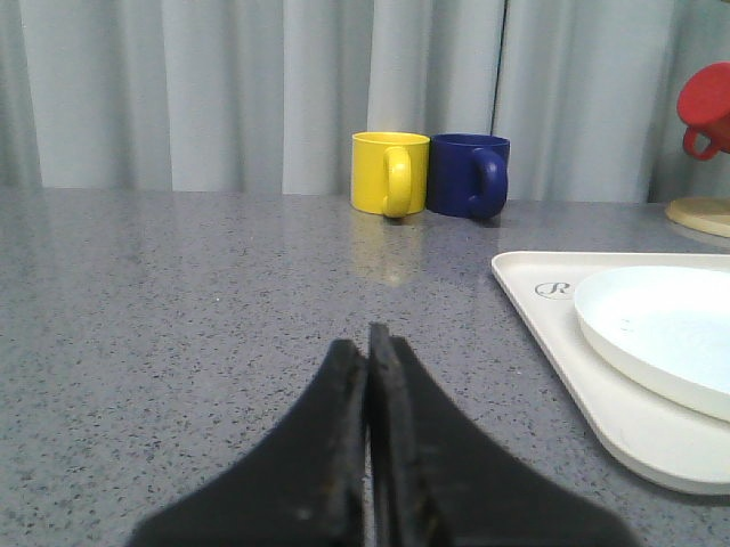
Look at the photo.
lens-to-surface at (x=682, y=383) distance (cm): 27.7
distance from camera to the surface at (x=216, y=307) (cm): 38.3
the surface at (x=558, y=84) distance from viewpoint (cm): 66.6
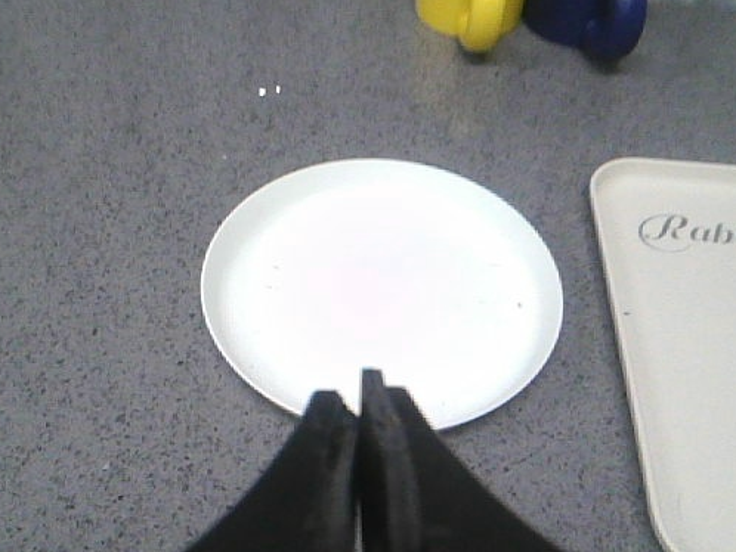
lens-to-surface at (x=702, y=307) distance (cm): 39.0
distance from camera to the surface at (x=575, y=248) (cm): 42.1
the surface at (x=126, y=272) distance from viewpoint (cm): 39.5
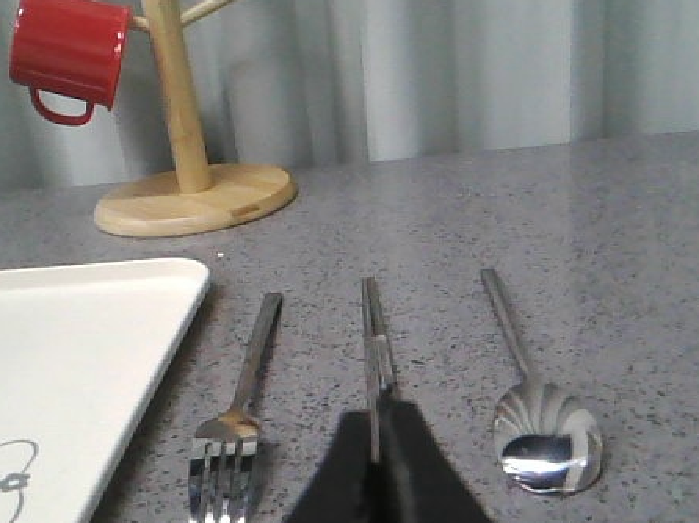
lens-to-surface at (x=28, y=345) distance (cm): 39.4
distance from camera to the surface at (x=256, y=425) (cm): 28.1
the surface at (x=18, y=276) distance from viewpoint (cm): 45.6
